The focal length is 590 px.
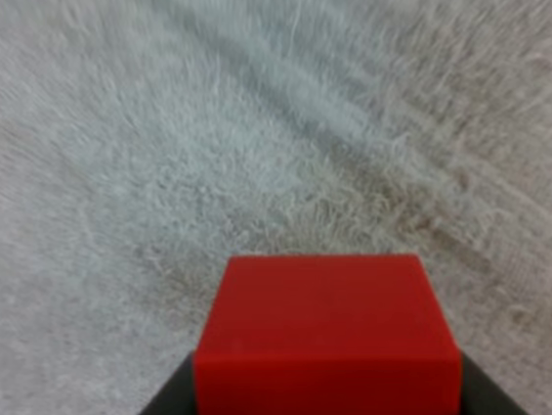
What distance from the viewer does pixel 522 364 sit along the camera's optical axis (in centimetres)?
22.9

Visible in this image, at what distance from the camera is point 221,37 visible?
0.199 m

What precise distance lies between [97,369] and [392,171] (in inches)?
5.20

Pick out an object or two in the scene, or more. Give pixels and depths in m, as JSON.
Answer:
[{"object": "red cube", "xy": [327, 340], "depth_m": 0.089}]

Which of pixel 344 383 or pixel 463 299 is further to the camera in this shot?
pixel 463 299

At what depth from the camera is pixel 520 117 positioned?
0.207m

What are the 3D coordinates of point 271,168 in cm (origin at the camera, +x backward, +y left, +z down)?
(-21.0, 0.2, -1.4)

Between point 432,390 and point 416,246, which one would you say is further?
point 416,246

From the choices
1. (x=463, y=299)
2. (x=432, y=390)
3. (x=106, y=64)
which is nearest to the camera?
(x=432, y=390)

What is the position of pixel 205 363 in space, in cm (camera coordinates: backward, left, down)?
(-8.5, 1.0, 2.2)

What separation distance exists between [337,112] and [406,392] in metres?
0.134

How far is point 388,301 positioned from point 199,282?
0.128 meters

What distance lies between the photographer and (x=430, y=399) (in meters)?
0.085

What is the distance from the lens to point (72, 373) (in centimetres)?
22.8

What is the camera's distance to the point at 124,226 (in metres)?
0.215

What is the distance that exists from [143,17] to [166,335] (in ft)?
0.372

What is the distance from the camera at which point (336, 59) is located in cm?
20.1

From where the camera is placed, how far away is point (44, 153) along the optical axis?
0.208 meters
